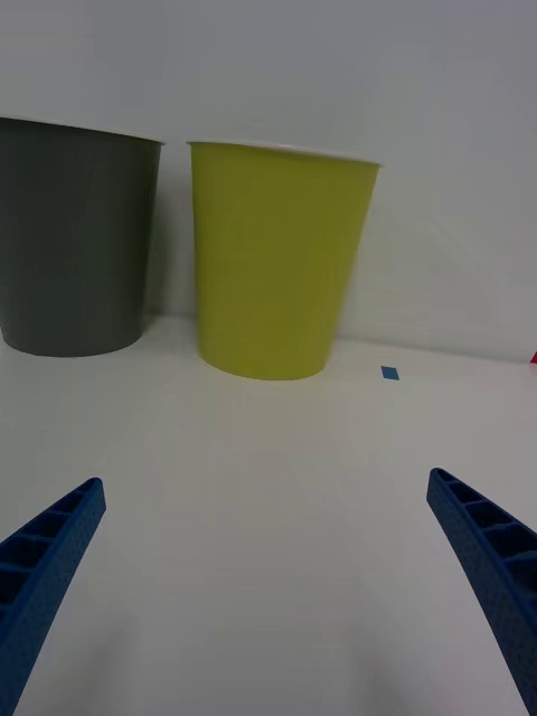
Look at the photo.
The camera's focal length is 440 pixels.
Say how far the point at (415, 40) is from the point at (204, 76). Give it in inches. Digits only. 9.4
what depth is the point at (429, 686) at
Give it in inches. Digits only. 7.8
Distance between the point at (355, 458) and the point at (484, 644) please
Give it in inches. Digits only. 6.3
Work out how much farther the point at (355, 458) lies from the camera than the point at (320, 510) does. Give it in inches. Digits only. 2.5
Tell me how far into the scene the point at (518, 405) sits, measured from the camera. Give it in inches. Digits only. 19.2
